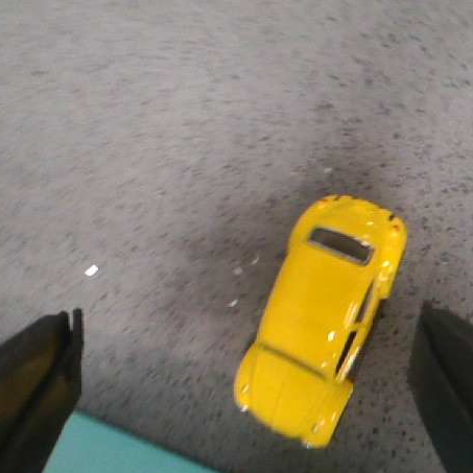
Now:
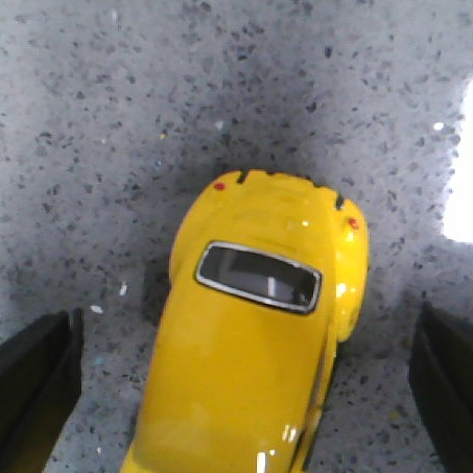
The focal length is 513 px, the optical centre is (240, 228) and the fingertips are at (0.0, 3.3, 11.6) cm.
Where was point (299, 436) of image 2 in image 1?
[350, 332]
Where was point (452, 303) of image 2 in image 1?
[456, 288]
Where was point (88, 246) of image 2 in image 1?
[239, 233]
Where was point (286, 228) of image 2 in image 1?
[358, 223]
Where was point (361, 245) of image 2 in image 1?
[400, 240]
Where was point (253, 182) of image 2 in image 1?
[343, 200]
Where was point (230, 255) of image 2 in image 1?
[325, 233]
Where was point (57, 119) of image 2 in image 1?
[236, 158]
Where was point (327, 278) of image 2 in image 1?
[377, 251]
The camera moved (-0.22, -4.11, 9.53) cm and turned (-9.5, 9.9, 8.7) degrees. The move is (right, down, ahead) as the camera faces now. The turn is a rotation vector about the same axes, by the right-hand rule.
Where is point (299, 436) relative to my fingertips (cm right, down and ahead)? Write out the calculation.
Match in image 1: (350, 332)
Lens distortion: small
Without the rotation = (350, 332) rotated by (9.5, -9.9, -8.7) degrees = (266, 234)
Disparity in y = 234 - 436 = -202 px
Pixels from centre = 234 - 228 = 6 px
Depth = (focal length * move down - pixels from centre * move ahead) / disparity = (513 * (-4.11) - 6 * 9.53) / (-202) = (-2108.43 - 57.18) / (-202) = -2165.61 / (-202) = 10.7 cm
Right of the camera = (x - centre x) * depth / focal length = (299 - 240) * 10.7 / 513 = 1.2 cm
Down from the camera = (y - centre y) * depth / focal length = (436 - 228) * 10.7 / 513 = 4.3 cm
From the fingertips = (right, down, depth) - fingertips = (1.2, 4.3, 10.7) - (0.0, 3.3, 11.6) = (1.2, 1.0, -0.9) cm
Would the fingertips close on that exact spot? yes
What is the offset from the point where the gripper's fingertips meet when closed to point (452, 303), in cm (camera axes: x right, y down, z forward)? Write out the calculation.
Match in image 1: (456, 288)
Lens distortion: small
Without the rotation = (456, 288) rotated by (9.5, -9.9, -8.7) degrees = (358, 177)
Disparity in y = 177 - 303 = -126 px
Pixels from centre = 177 - 228 = -51 px
Depth = (focal length * move down - pixels from centre * move ahead) / disparity = (513 * (-4.11) - (-51) * 9.53) / (-126) = (-2108.43 - (-486.03)) / (-126) = -1622.4 / (-126) = 12.9 cm
Right of the camera = (x - centre x) * depth / focal length = (452 - 240) * 12.9 / 513 = 5.3 cm
Down from the camera = (y - centre y) * depth / focal length = (303 - 228) * 12.9 / 513 = 1.9 cm
From the fingertips = (right, down, depth) - fingertips = (5.3, 1.9, 12.9) - (0.0, 3.3, 11.6) = (5.3, -1.4, 1.3) cm
Would the fingertips close on that exact spot? no
